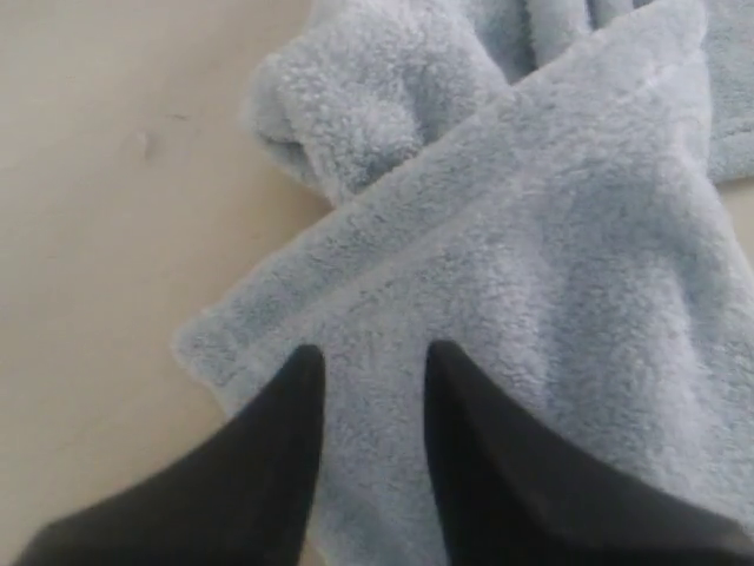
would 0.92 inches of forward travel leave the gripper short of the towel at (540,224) Yes.
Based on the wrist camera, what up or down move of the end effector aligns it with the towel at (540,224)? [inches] 0.9 up
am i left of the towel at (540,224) Yes.
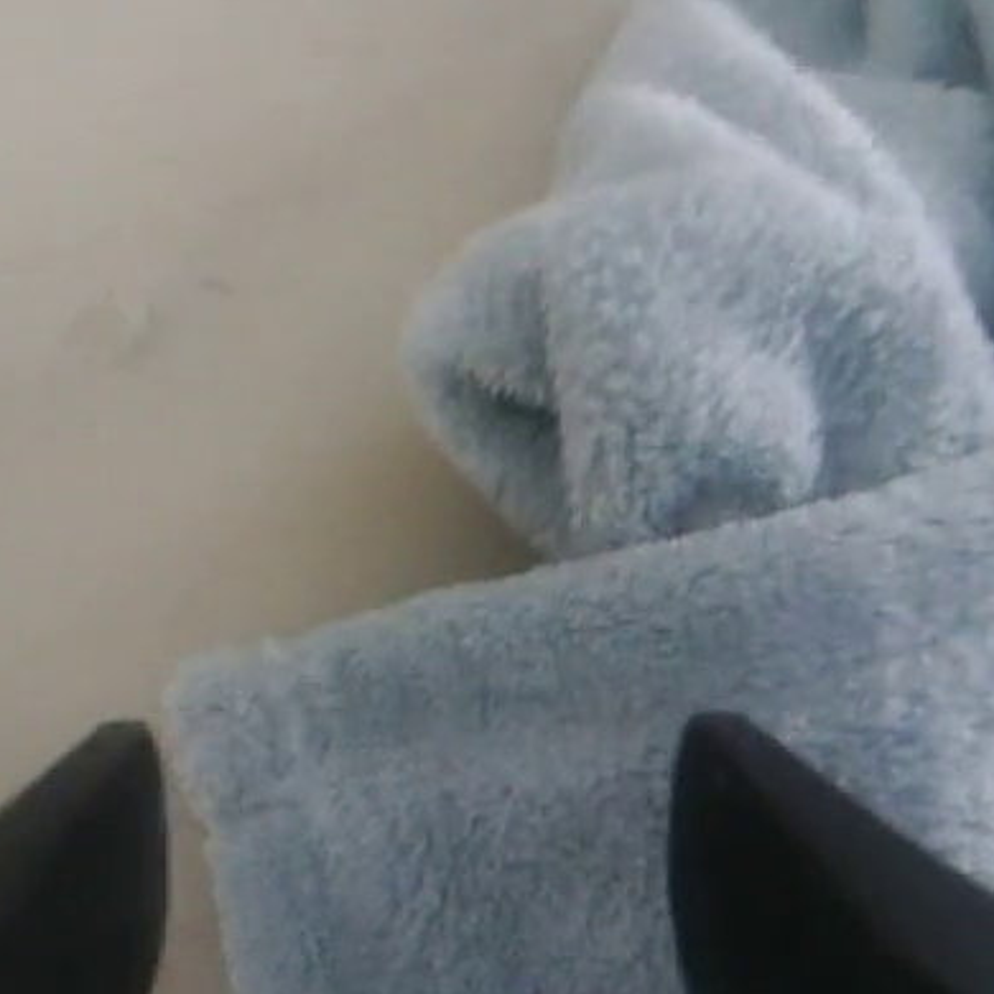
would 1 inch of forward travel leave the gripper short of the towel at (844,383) Yes.
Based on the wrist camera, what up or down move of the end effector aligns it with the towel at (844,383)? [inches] 1.3 up
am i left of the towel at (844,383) Yes.
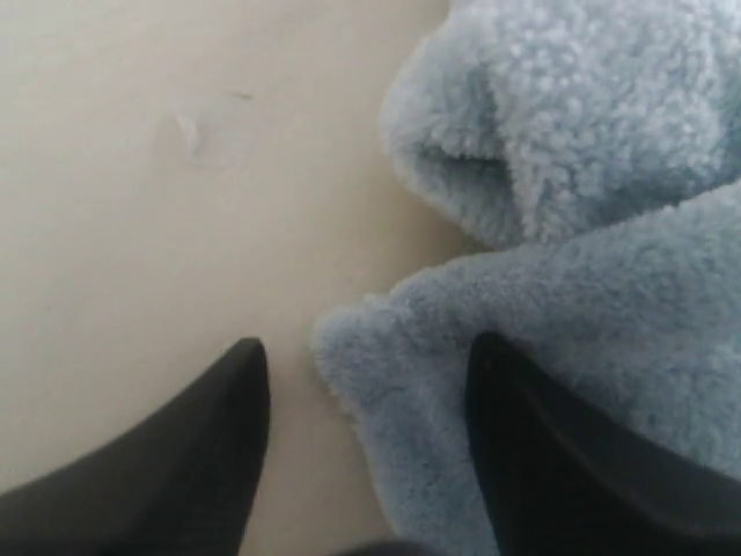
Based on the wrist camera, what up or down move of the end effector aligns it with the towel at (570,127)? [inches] 2.3 up
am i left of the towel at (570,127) Yes.
